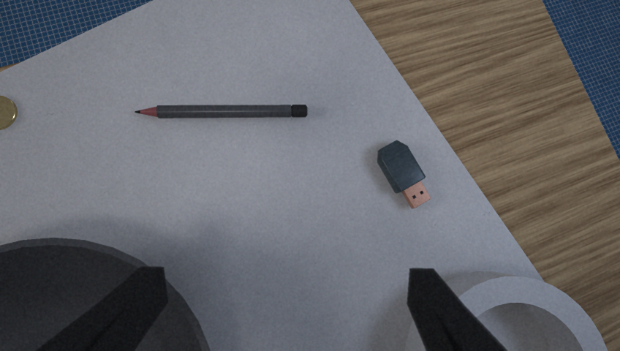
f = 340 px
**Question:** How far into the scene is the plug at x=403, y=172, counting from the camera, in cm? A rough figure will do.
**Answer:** Maybe 19cm.

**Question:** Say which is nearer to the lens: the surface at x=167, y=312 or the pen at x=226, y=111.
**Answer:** The surface at x=167, y=312 is closer to the camera.

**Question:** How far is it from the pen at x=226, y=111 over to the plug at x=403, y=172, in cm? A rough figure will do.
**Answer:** They're about 11cm apart.

